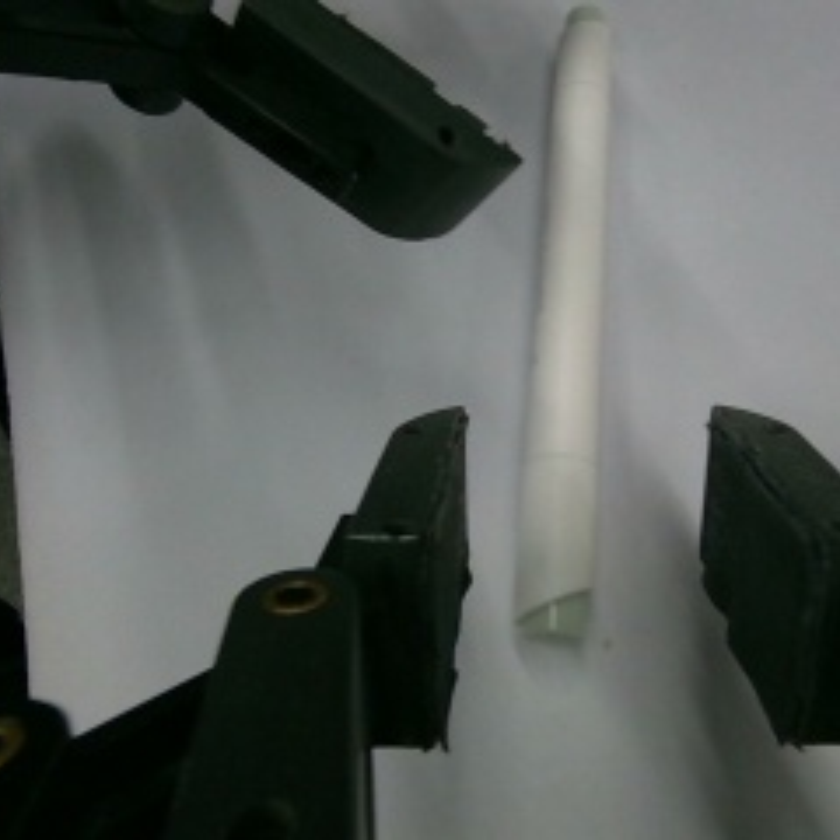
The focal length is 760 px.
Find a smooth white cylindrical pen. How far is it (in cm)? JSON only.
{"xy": [558, 491], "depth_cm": 12.9}
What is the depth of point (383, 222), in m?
0.11
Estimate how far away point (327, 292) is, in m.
0.16
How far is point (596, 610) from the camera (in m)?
0.12
